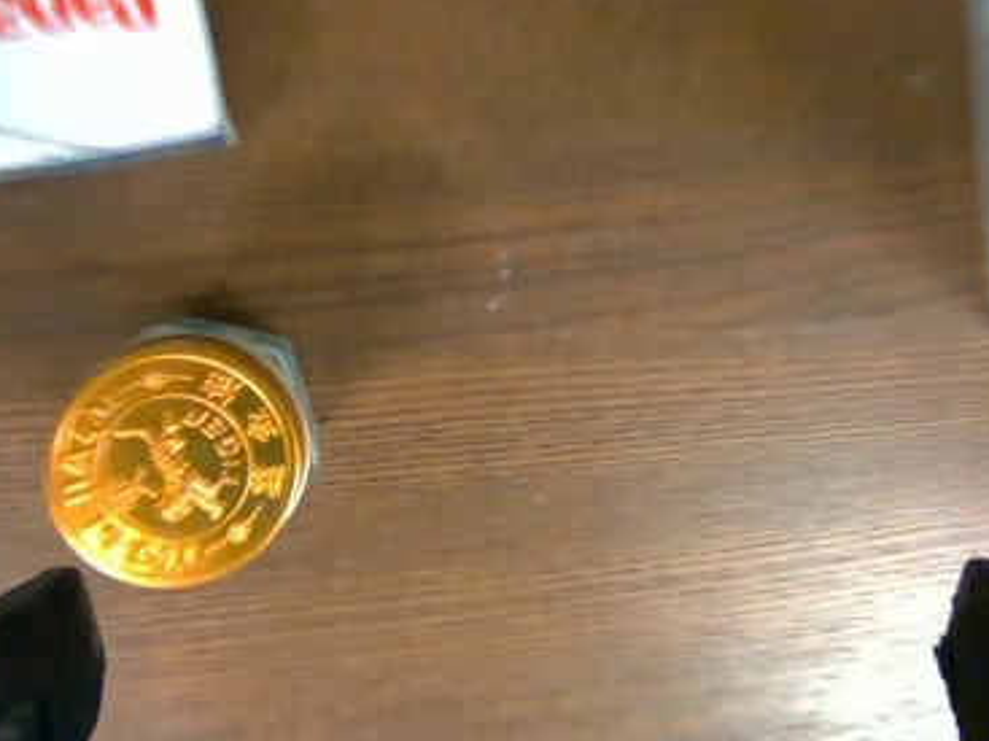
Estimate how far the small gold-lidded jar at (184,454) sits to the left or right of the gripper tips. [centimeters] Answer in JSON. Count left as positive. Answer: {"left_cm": 5.4}
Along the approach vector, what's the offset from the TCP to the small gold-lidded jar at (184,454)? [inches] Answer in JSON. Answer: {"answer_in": 1.7}
